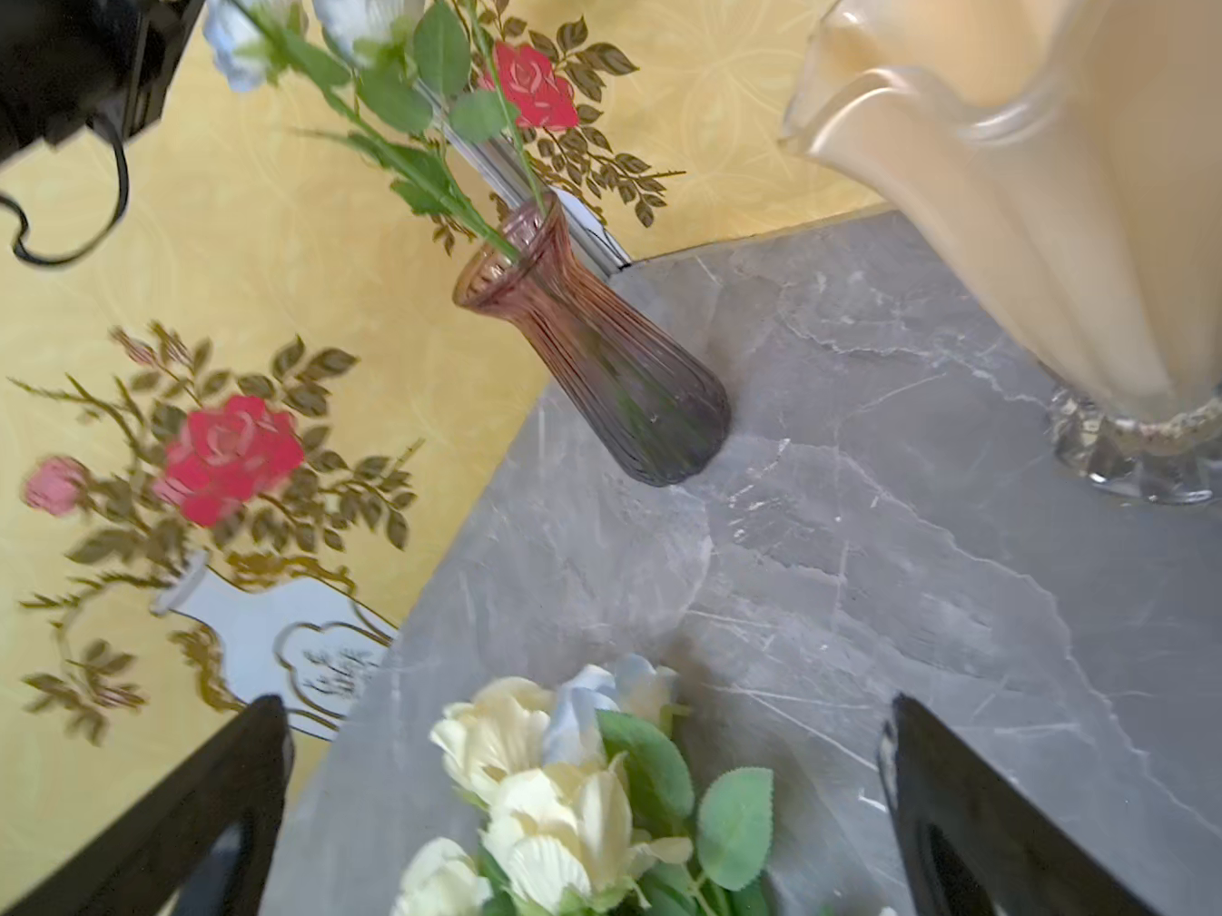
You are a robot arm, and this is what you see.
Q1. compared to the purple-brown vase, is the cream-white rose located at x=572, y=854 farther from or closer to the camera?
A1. closer

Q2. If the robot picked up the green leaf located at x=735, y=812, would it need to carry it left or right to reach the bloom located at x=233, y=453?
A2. left

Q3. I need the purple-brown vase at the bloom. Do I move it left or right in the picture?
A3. left

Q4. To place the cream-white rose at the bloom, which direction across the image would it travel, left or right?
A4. left

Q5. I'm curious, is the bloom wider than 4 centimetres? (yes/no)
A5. yes

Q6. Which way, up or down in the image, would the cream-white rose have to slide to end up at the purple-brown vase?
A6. up

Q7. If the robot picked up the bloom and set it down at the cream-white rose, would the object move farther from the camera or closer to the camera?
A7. closer

